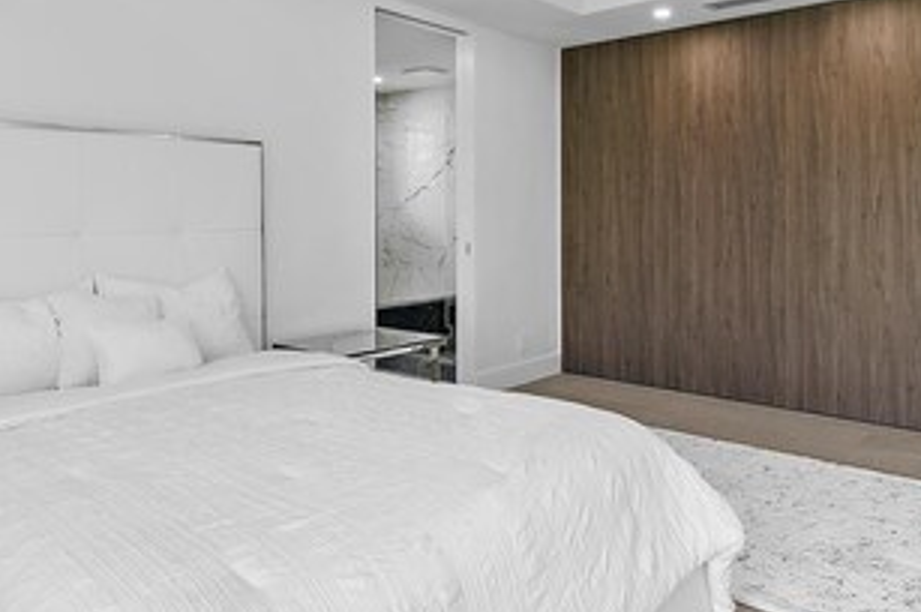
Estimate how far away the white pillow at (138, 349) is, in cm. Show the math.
Edges: (93, 357), (193, 339)
Real span ~ 35.9 cm
Span in the image = sqrt((193 - 93)**2 + (357 - 339)**2) = 102 px
Focal length ~ 780 px
Depth = focal length * real span / span in the image = 780 * 35.9 / 102 = 274.5 cm
